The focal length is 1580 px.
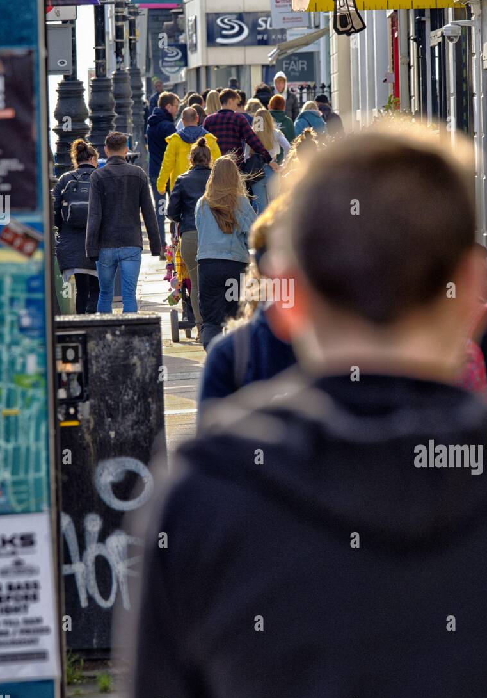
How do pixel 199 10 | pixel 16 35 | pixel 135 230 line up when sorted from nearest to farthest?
pixel 16 35 → pixel 135 230 → pixel 199 10

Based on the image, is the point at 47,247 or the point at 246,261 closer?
the point at 47,247

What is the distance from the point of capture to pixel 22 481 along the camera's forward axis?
11.5 ft

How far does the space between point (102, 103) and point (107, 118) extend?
370mm

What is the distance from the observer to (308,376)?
1802 millimetres

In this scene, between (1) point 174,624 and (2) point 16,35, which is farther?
(2) point 16,35

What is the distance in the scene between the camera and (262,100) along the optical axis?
2432 cm

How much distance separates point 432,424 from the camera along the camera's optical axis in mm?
1708

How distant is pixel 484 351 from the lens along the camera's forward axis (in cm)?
422

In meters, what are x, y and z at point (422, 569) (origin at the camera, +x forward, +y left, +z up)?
(1.70, -0.19, -0.24)

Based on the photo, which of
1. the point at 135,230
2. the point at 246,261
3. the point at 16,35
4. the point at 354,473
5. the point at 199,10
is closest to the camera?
the point at 354,473

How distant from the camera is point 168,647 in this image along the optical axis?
1740 mm

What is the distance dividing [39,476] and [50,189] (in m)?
0.63

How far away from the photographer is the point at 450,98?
19.9 m

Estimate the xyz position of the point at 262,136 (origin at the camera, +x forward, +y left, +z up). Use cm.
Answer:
(1615, -20, 217)

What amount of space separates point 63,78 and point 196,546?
15.9 meters

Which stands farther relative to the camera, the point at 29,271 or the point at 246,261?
the point at 246,261

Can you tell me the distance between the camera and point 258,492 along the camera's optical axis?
1.69m

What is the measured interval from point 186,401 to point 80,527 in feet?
17.3

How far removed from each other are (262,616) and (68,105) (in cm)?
1566

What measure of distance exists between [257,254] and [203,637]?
3.13 metres

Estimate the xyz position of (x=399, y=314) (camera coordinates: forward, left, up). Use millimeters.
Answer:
(1779, -176, 39)

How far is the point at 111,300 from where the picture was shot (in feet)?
44.5
